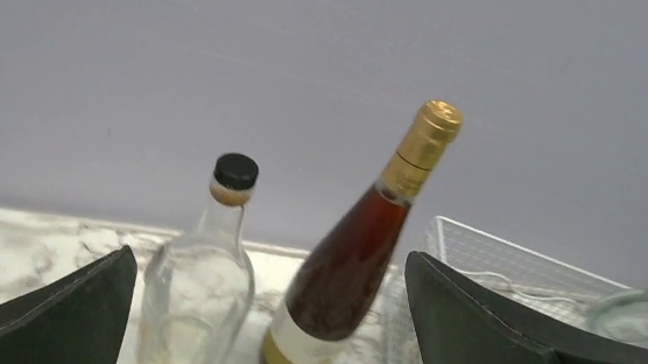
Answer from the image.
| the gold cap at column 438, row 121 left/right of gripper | Right. |
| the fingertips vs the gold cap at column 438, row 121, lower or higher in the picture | Lower. |
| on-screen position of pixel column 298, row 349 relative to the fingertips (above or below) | Below. |
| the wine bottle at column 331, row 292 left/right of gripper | Right. |
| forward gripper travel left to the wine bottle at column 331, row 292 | 10.4 centimeters. |
